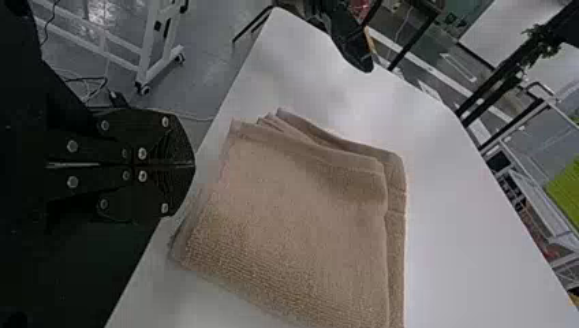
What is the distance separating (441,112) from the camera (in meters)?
0.804

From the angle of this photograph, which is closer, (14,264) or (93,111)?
(14,264)

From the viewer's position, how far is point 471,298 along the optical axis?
34.1cm

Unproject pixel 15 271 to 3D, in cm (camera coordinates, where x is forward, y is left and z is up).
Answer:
(8.5, 8.1, -3.1)

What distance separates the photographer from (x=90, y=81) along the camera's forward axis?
1309mm

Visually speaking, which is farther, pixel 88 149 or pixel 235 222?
pixel 235 222

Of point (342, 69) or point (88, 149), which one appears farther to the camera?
point (342, 69)

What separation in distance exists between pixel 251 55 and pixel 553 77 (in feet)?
30.533

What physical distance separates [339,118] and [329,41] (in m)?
0.345

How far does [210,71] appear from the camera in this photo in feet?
6.061

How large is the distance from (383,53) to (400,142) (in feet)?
14.446

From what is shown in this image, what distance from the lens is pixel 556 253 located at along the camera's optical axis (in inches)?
53.97

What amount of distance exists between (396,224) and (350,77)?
406 millimetres

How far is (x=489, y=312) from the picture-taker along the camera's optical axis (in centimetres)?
34.0

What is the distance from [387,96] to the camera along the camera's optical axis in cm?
67.4

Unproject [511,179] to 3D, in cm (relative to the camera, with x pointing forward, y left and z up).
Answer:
(215.8, -159.7, -12.5)

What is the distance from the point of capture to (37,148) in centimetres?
9.2
